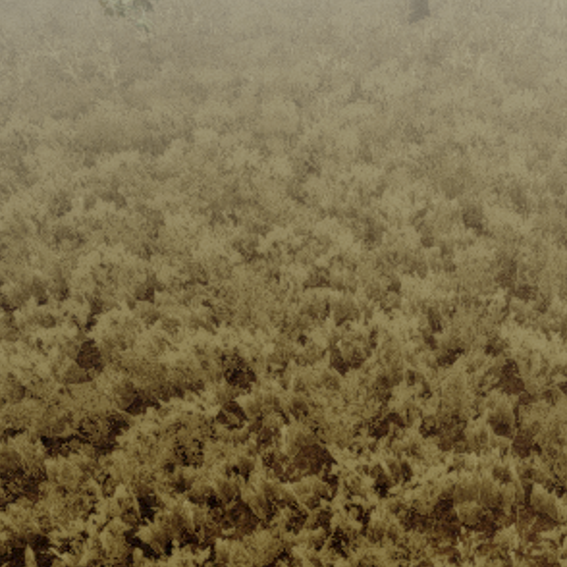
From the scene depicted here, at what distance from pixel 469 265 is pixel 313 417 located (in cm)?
237

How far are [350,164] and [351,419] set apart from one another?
4995 mm

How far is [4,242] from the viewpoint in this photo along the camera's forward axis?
338 inches

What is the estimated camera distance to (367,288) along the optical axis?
21.7 ft

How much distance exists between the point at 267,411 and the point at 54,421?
6.16 ft

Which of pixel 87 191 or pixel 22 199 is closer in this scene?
pixel 22 199

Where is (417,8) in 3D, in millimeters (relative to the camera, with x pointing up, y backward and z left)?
(5726, -14134, -2992)

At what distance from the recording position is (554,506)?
162 inches

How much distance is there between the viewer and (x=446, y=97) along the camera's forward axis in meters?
9.75

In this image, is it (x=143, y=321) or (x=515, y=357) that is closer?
(x=515, y=357)

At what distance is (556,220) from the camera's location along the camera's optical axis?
7.25 metres

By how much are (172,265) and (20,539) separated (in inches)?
142

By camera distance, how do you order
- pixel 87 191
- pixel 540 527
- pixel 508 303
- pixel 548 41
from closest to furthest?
pixel 540 527 → pixel 508 303 → pixel 87 191 → pixel 548 41

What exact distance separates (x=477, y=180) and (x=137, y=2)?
295 inches

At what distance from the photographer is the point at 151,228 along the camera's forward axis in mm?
8614

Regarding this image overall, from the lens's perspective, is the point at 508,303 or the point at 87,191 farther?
the point at 87,191

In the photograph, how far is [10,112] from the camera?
12.5 m

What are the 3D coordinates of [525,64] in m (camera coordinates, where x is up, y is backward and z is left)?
(3.53, -10.36, -4.02)

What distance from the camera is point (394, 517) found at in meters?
4.15

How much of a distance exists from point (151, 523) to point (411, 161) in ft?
20.3

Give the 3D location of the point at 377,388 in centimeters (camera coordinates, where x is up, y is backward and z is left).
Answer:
(-101, -571, -89)

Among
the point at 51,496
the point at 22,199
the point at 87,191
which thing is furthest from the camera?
the point at 87,191

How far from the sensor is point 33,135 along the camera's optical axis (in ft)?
37.5
